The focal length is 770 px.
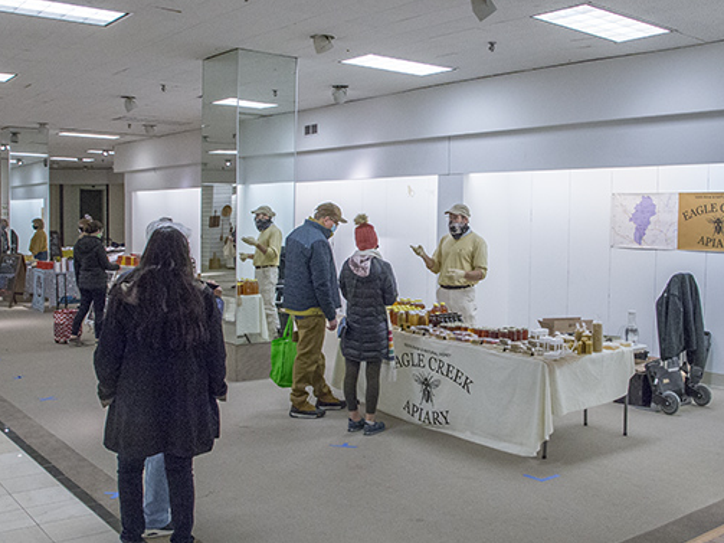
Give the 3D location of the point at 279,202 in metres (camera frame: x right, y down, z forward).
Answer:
(-0.84, -0.72, 8.11)

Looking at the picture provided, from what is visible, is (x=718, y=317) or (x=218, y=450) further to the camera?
(x=718, y=317)

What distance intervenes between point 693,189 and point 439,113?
139 inches

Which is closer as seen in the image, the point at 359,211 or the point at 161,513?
the point at 161,513

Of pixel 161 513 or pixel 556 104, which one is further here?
pixel 556 104

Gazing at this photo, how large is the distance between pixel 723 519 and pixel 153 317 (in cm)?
333

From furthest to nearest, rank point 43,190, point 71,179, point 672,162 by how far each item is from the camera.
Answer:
point 71,179
point 43,190
point 672,162

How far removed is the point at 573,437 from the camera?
236 inches

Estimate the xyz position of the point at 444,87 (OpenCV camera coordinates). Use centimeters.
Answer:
(106, -238, 992)

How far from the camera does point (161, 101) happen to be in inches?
462

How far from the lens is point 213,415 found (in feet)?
12.1

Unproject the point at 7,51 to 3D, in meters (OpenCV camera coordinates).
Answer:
(-3.70, -2.31, 8.39)

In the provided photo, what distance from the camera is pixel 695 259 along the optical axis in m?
7.72

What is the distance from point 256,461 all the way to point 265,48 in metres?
4.30

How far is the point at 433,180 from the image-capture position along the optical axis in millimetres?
10944

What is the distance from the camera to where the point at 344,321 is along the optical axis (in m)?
6.20

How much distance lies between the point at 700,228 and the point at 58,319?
7886 millimetres

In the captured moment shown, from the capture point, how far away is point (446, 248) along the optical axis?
7.71 metres

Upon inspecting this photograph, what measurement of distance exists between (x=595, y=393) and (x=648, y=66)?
3739mm

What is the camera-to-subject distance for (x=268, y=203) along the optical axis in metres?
8.11

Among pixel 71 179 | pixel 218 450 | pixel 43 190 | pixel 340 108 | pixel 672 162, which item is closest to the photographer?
pixel 218 450

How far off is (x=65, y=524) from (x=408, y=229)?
7.81m

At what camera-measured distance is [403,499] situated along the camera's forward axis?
4.70m
